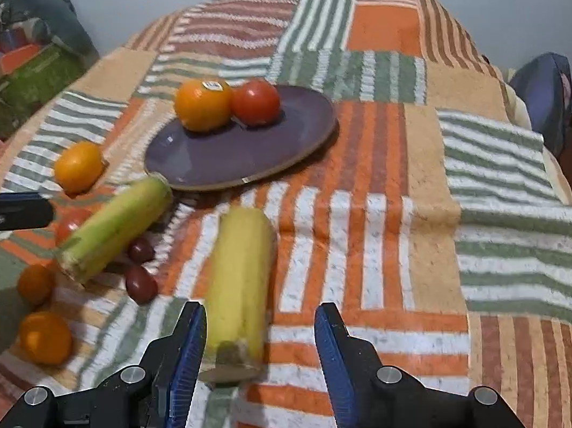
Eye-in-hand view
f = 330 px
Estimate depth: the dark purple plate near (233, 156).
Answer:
About 30.9 cm.
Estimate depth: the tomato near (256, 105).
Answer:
About 31.1 cm.
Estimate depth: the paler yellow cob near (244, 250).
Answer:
About 18.8 cm.
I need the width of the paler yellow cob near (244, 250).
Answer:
About 3.2 cm across.
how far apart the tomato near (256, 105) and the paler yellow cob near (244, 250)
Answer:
About 18.3 cm.
